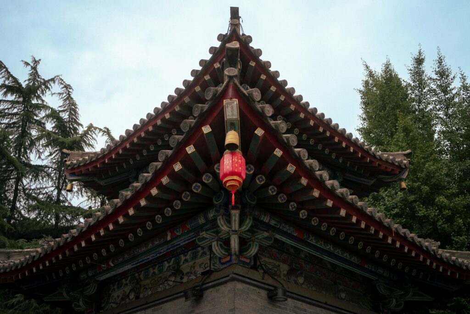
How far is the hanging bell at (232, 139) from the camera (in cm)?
439.8
